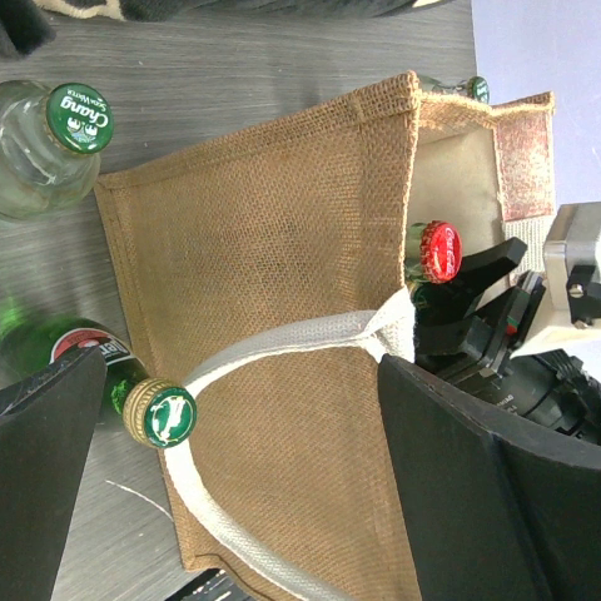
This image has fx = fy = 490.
Q1. How far must the arm move sideways so the gripper is aligned with the beverage at x=16, y=159 (centimetres)?
A1. Left: 9.4 cm

Q2. Looking at this frame, how far are the fingertips from the canvas bag at x=264, y=228 (centimetres)?
A2. About 12.2 cm

Q3. Is the green cap at x=78, y=112 within a radius of 20 cm around the gripper fingertips? (Y/N)
A3. Y

Q4. You're trying to reach the green bottle at x=155, y=407. Move left or right?
A4. Left

Q5. Measured only along the gripper's pointing direction, how far away from the fingertips is the green bottle at x=155, y=407 (centimetres)?
A5. About 0.9 cm

